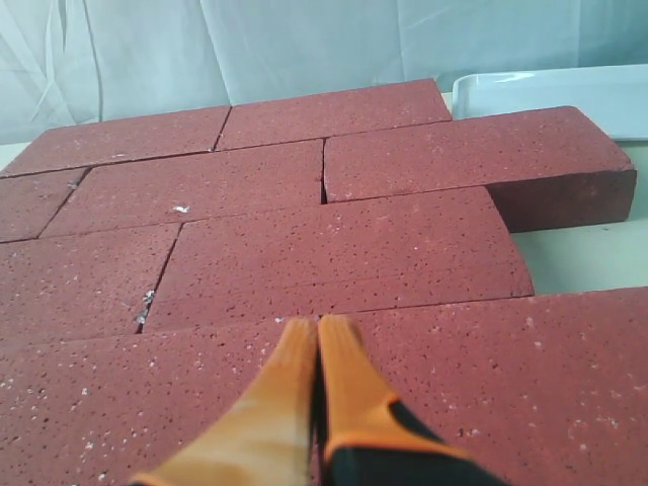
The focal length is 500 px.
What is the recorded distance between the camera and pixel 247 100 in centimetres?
70.7

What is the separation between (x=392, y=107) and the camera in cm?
52.5

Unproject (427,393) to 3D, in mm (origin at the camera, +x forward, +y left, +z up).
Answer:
(243, -51, -83)

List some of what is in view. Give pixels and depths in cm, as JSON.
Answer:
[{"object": "tray", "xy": [552, 91], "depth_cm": 61.5}, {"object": "brick field", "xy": [334, 254], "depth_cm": 33.9}]

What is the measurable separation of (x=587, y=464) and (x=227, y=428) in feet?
0.641

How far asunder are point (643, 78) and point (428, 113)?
30.5cm

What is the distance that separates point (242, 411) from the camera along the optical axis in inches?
3.01

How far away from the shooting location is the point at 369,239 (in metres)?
0.347

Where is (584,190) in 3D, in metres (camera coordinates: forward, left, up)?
(0.385, -0.201, 0.025)

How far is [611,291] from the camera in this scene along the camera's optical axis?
0.278 metres

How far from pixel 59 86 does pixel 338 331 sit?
2.447ft

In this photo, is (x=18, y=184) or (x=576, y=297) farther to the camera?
(x=18, y=184)

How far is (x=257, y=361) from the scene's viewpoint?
0.890 feet

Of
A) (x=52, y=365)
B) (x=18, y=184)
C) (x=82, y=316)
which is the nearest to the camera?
(x=52, y=365)

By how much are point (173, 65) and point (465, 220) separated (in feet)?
1.638

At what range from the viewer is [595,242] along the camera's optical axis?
38.6 centimetres

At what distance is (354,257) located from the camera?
1.092 feet

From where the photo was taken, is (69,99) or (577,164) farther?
(69,99)
